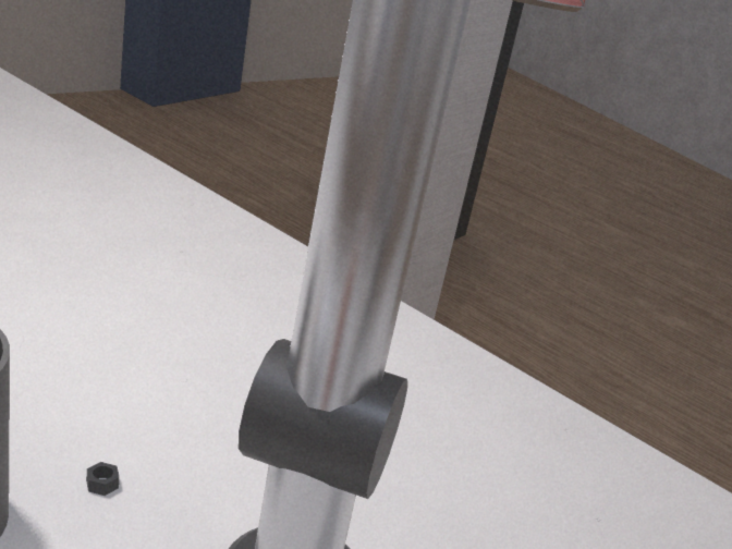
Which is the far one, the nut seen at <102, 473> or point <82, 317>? Point <82, 317>.
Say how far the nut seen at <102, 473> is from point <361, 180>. Roughly 276 millimeters.
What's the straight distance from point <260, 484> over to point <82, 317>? Roughly 196 millimeters.
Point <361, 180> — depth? Roughly 356 millimeters.
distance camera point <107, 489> Roughly 534 millimeters.
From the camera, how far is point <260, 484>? Roughly 565 millimeters.
